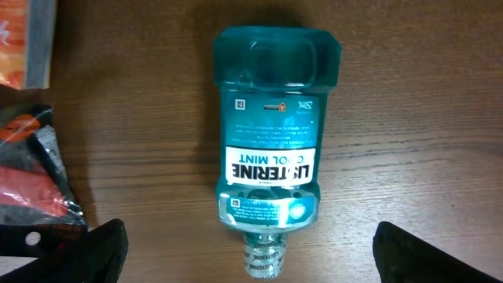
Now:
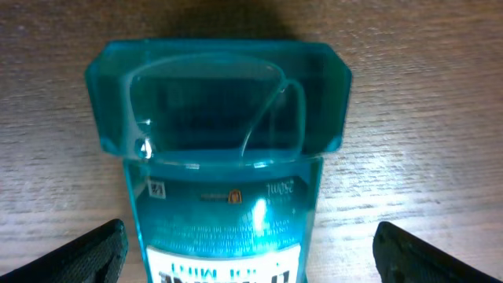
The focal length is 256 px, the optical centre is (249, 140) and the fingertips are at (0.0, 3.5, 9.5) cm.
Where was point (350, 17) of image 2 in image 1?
[340, 24]
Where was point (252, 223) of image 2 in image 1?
[290, 125]
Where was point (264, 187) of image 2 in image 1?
[297, 103]
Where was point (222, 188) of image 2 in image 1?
[276, 102]
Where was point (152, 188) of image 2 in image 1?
[238, 103]
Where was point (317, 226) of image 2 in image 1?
[324, 158]
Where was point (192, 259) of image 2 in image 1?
[254, 149]
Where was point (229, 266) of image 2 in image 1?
[275, 155]
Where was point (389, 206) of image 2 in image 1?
[370, 144]
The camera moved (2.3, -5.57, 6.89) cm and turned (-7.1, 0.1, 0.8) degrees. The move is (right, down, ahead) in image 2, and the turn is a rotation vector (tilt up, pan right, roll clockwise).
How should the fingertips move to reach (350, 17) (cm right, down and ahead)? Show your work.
Same point in image 1: (340, 24)
Lens distortion: small
With the camera's turn undone = (340, 24) rotated by (7.1, -0.1, -0.8) degrees = (344, -18)
Shift in y = -18 - 17 = -35 px
Pixels from centre = -18 - 140 = -158 px
Depth = (focal length × move down - pixels from centre × move ahead) / shift = (256 × (-5.57) - (-158) × 6.89) / (-35) = (-1425.92 - (-1088.62)) / (-35) = -337.3 / (-35) = 9.6 cm
Right of the camera = (x - centre x) × depth / focal length = (350 - 249) × 9.6 / 256 = 3.8 cm
Down from the camera = (y - centre y) × depth / focal length = (17 - 140) × 9.6 / 256 = -4.6 cm
Offset = (right, down, depth) - fingertips = (3.8, -4.6, 9.6) - (0.0, 3.5, 9.5) = (3.8, -8.1, 0.1) cm
If I closed now, would that point be between the fingertips? no
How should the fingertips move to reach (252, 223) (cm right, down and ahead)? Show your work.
Same point in image 1: (290, 125)
Lens distortion: small
With the camera's turn undone = (290, 125) rotated by (7.1, -0.1, -0.8) degrees = (290, 92)
Shift in y = 92 - 223 = -131 px
Pixels from centre = 92 - 140 = -48 px
Depth = (focal length × move down - pixels from centre × move ahead) / shift = (256 × (-5.57) - (-48) × 6.89) / (-131) = (-1425.92 - (-330.72)) / (-131) = -1095.2 / (-131) = 8.4 cm
Right of the camera = (x - centre x) × depth / focal length = (252 - 249) × 8.4 / 256 = 0.1 cm
Down from the camera = (y - centre y) × depth / focal length = (223 - 140) × 8.4 / 256 = 2.7 cm
Offset = (right, down, depth) - fingertips = (0.1, 2.7, 8.4) - (0.0, 3.5, 9.5) = (0.1, -0.8, -1.1) cm
If I closed now, would that point be between the fingertips? maybe
